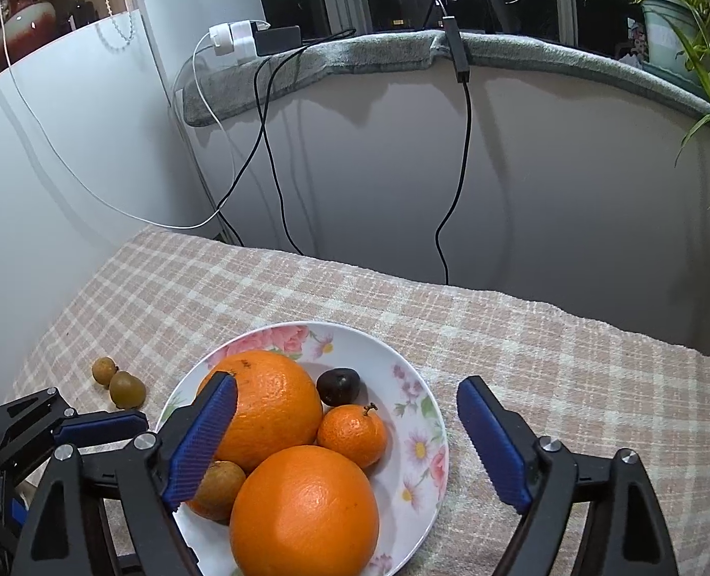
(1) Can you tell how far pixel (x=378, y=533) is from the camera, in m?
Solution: 0.101m
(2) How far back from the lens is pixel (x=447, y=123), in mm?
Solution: 292mm
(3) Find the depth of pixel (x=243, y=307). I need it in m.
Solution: 0.276m
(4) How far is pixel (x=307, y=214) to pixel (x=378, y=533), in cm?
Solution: 45.6cm
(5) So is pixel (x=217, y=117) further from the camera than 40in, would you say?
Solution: nope
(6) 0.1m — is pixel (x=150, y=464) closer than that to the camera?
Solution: yep
